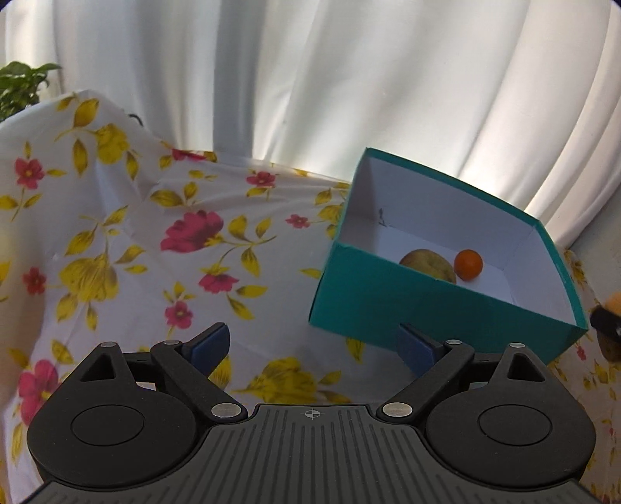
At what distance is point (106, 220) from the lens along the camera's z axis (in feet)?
0.931

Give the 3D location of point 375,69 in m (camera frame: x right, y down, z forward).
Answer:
(0.091, -0.261, 0.338)

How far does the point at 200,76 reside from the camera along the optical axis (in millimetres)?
381

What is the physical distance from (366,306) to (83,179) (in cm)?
35.3

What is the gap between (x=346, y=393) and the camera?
0.761ft

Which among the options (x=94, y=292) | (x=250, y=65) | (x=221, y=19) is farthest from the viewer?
(x=250, y=65)

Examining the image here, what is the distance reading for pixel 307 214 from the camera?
40.1cm

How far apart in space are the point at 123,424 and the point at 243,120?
43.7 centimetres

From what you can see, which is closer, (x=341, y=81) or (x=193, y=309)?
(x=193, y=309)

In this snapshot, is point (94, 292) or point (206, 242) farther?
point (206, 242)

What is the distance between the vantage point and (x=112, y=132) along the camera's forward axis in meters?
0.289

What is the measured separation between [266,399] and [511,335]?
0.224 m

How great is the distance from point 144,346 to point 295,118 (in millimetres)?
360

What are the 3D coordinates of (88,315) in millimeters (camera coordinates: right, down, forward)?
(-223, 59, 224)

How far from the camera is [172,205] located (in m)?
0.340

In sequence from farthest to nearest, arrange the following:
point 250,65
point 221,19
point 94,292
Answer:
1. point 250,65
2. point 221,19
3. point 94,292

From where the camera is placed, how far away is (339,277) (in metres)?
0.223

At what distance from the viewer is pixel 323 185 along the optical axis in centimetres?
46.0

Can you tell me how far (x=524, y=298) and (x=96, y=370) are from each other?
17.67 inches

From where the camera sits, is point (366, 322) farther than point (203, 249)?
No

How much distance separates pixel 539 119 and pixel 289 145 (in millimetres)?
429

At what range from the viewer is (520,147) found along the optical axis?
0.376m

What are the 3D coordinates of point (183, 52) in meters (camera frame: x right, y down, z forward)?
(-0.207, -0.329, 0.351)
